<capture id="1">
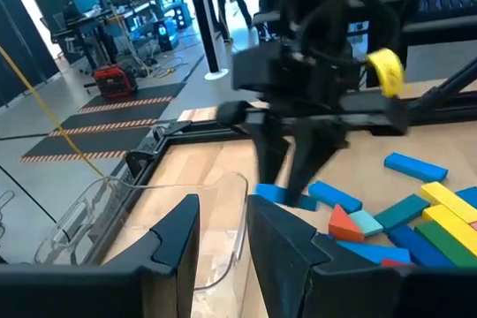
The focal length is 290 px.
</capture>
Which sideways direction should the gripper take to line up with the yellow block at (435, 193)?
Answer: right
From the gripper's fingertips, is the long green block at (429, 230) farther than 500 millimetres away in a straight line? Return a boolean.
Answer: false
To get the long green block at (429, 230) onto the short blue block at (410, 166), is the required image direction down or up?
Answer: up
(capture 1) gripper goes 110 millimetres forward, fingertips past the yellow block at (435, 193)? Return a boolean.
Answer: false
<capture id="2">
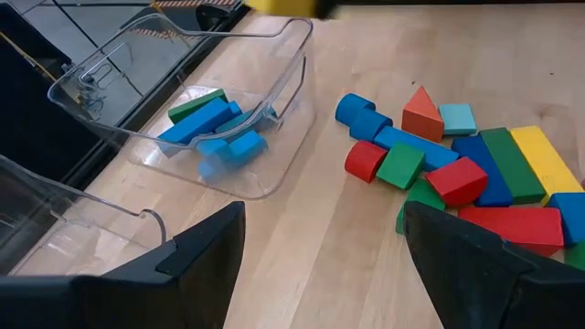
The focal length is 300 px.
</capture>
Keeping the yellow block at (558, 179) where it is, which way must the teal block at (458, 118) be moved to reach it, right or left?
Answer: right
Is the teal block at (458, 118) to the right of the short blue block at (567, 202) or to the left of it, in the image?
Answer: left
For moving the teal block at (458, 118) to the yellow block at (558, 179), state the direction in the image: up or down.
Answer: down
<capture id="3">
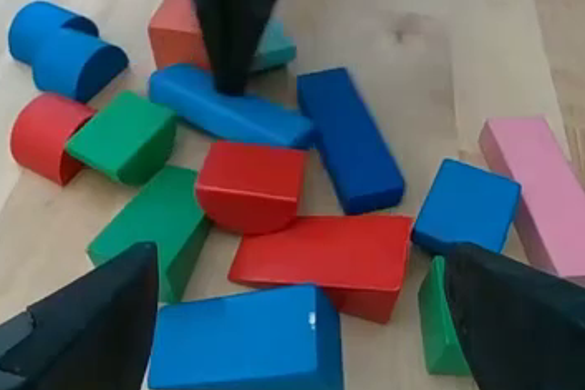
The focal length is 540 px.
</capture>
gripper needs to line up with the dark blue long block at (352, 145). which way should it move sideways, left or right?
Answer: right
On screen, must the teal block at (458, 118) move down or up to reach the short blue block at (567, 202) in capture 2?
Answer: down
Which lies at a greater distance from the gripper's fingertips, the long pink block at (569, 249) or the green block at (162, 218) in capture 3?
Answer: the long pink block
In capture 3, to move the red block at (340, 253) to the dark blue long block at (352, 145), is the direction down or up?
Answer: up
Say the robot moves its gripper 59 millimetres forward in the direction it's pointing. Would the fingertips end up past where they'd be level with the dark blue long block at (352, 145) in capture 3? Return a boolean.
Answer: false
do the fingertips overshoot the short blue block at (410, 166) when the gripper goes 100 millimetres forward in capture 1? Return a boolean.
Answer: false
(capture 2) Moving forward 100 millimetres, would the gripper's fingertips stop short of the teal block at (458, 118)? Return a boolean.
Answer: true
